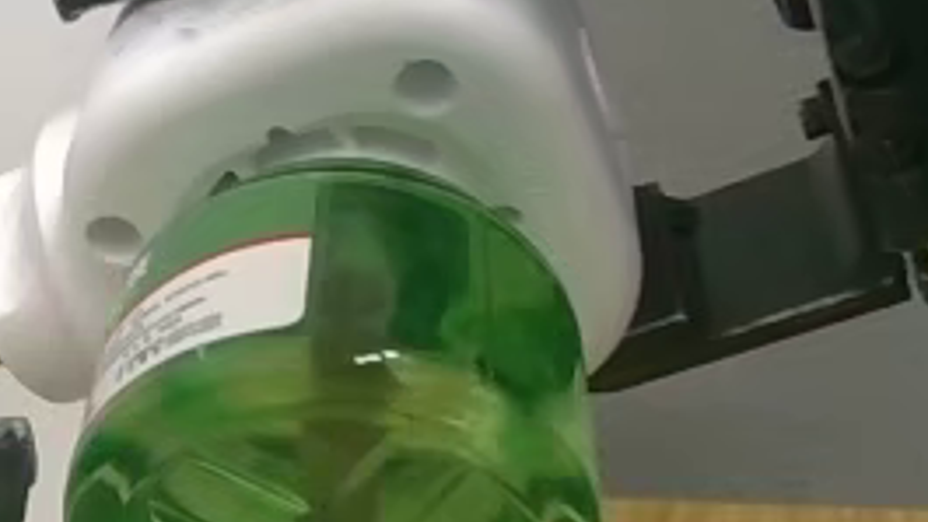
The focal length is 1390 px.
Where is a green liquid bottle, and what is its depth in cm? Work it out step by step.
Position in the image: (334, 460)
Edge pixels: (85, 437), (590, 437)
Apparent size = 590 - 85 = 505 px
Physical size ≈ 3.8 cm
Depth = focal length · physical size / apparent size = 1390 · 3.8 / 505 = 10.5 cm
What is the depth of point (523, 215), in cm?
12.5
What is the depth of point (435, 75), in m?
0.120
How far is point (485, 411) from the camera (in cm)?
10.0
